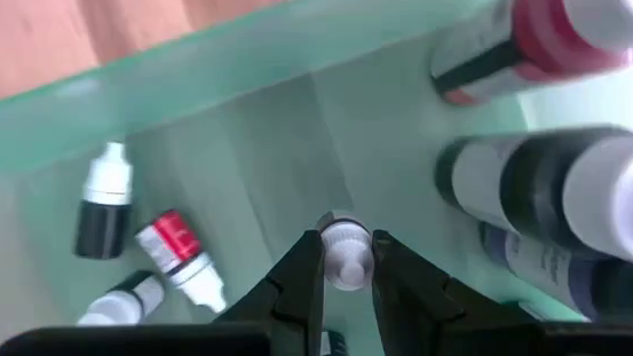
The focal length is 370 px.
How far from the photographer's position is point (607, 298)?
10.3 cm

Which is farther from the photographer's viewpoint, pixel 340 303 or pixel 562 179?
pixel 340 303

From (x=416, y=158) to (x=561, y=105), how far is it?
7.1 cm

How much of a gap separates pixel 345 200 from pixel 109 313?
0.340 feet

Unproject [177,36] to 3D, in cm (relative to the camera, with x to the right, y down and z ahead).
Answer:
(-6.1, -6.3, 16.3)

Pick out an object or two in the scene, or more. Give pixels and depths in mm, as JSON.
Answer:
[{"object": "red-capped bottle", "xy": [176, 247], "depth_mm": 150}]

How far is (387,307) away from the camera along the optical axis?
0.273 feet

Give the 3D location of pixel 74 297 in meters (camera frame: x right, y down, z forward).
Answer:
(-0.112, 0.055, 0.169)

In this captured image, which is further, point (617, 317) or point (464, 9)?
point (464, 9)

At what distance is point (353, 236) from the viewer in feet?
0.33

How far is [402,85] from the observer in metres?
0.17

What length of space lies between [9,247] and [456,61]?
208 millimetres

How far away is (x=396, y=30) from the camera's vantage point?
0.542 ft

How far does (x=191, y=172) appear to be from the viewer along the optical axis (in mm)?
167

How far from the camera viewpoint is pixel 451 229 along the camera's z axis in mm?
173

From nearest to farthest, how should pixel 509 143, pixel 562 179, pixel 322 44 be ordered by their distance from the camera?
pixel 562 179 → pixel 509 143 → pixel 322 44

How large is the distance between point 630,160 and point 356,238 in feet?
0.20

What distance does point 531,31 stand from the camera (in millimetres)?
92
